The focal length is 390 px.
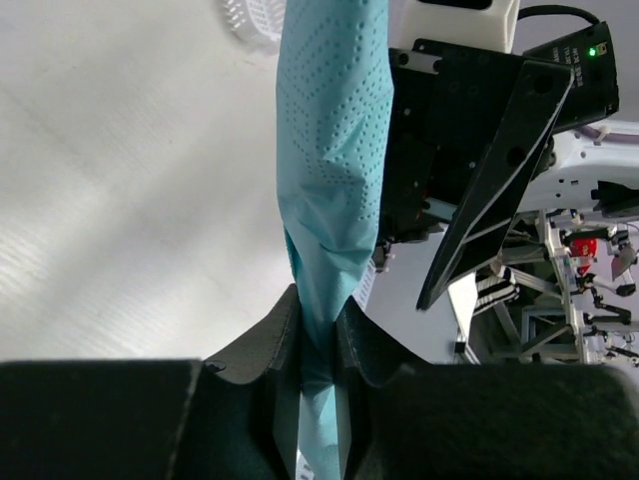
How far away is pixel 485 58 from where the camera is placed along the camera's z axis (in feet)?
0.65

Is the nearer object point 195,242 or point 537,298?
point 195,242

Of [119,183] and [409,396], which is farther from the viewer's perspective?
[119,183]

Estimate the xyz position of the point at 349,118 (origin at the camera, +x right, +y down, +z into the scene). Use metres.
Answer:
(0.007, -0.028, 0.087)

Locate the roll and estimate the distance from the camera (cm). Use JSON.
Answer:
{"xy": [329, 150], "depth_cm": 9.0}

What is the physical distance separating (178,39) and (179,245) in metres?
0.23

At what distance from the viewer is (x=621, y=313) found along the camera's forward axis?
2.83m

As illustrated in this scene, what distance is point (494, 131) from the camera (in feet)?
0.68

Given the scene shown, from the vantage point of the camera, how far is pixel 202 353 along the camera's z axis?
0.40 metres

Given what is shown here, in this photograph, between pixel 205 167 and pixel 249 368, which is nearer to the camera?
pixel 249 368

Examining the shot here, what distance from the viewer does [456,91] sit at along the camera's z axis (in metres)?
0.21

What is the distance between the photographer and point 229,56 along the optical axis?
48.2 cm

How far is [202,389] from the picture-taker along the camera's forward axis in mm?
37

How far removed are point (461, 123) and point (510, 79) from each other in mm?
31

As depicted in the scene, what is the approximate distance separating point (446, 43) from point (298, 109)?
6.45 inches

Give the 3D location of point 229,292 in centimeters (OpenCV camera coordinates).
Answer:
(-9.9, 5.1, 43.5)

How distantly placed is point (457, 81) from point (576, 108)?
0.307 feet

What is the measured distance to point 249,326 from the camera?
0.45 m
